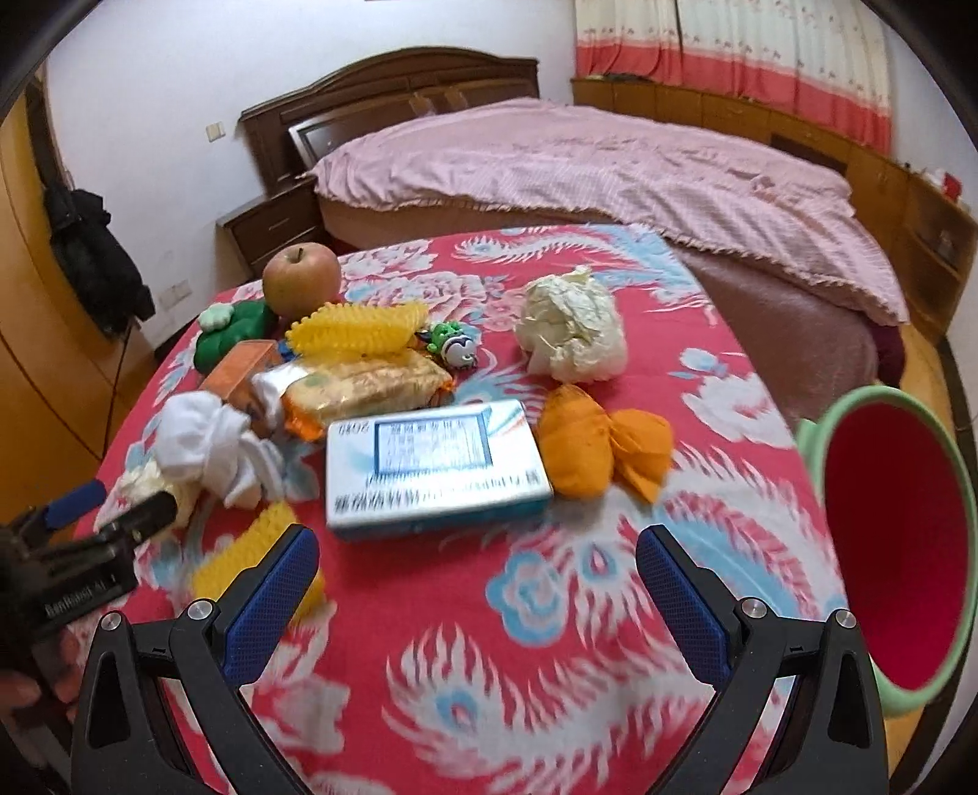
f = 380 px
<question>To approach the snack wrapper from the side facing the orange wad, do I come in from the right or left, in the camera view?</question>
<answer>right</answer>
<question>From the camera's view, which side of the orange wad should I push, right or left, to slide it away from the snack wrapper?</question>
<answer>left</answer>
